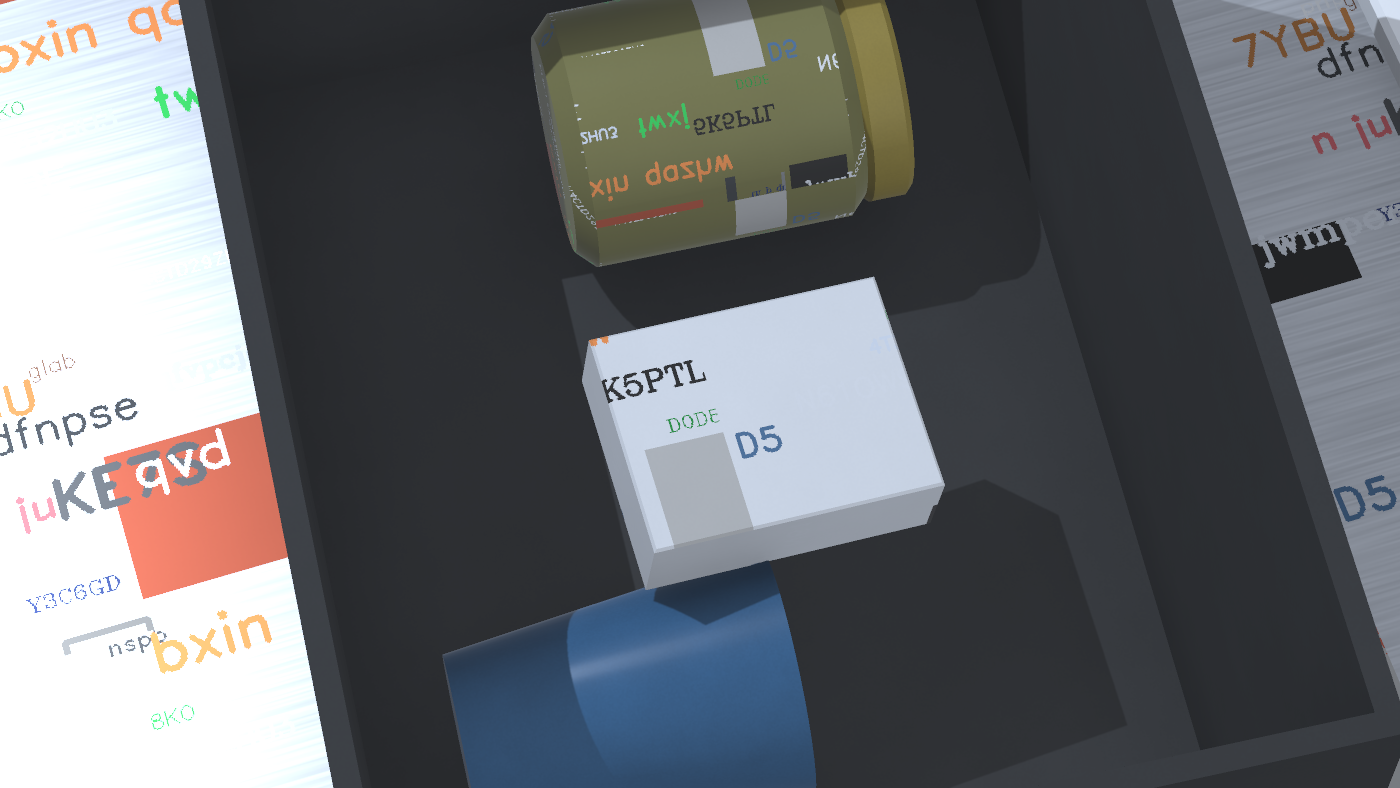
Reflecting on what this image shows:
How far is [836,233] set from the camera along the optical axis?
4.277 ft

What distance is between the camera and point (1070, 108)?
1220mm

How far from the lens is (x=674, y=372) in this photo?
1.17 meters

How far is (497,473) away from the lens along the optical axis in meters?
1.27

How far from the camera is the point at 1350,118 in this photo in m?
1.32

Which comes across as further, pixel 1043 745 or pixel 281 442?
pixel 1043 745

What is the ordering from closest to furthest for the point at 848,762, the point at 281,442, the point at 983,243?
1. the point at 281,442
2. the point at 848,762
3. the point at 983,243

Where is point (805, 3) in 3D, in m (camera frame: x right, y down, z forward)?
(0.032, -0.120, 1.248)

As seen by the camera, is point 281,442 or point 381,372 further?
point 381,372

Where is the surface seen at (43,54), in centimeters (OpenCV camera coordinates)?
(-21.7, -11.2, 134.0)

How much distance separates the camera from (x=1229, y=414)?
1089mm

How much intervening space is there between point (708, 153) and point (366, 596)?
17.2cm

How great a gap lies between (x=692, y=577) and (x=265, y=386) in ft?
0.60

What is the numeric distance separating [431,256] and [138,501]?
123 mm

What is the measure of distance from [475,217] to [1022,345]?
181 mm

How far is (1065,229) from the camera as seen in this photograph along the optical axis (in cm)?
126.7

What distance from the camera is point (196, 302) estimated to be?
1.30 meters
